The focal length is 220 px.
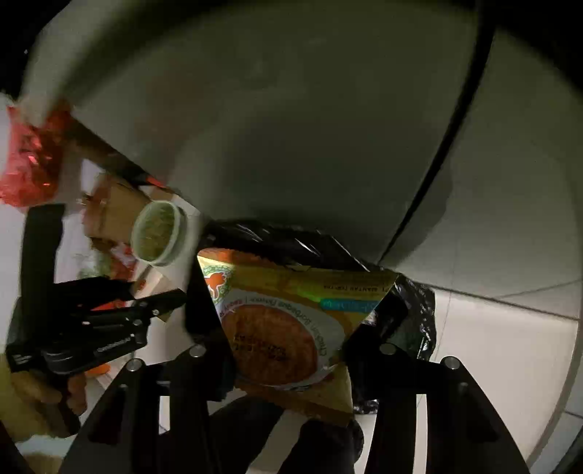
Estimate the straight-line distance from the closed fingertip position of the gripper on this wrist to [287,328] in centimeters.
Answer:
4.4

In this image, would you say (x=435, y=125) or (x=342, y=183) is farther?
(x=342, y=183)

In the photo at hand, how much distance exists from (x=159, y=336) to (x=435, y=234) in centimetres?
99.9

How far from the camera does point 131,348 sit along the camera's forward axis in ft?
0.350

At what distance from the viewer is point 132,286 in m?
0.174

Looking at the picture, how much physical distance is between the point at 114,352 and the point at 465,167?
260 millimetres

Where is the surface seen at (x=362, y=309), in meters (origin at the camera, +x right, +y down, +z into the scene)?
(0.030, 0.024, 0.091)

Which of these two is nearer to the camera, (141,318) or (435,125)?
(435,125)

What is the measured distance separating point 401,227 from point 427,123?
0.173m

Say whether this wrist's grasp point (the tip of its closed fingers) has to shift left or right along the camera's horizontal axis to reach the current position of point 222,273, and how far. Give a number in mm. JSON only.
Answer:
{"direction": "left", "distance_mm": 34}

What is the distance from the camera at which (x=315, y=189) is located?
8.74 inches

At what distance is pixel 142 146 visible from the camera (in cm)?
19.4

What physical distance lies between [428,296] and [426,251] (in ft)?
0.238

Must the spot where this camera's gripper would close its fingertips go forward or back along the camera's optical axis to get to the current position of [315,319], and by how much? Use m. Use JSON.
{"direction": "back", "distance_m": 0.042}

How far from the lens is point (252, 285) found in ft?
0.309

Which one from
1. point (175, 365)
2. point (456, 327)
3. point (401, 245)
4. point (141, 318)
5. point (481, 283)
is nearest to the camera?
point (175, 365)

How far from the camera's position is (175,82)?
98 mm

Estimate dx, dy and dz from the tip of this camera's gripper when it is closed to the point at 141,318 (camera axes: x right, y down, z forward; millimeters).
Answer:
(-111, 11, 1)

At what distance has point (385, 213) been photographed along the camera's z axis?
0.229 meters

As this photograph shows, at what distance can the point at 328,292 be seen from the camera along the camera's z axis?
0.306 feet

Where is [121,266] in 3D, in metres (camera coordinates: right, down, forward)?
(-0.850, 0.067, 0.868)

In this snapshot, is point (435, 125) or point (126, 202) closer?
point (435, 125)

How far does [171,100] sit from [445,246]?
346mm

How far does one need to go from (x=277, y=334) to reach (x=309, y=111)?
4.92 inches

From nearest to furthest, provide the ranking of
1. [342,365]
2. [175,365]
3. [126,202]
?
[175,365] < [342,365] < [126,202]

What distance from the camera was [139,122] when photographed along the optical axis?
0.473 ft

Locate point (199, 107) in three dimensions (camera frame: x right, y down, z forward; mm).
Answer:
(-67, -104, 125)
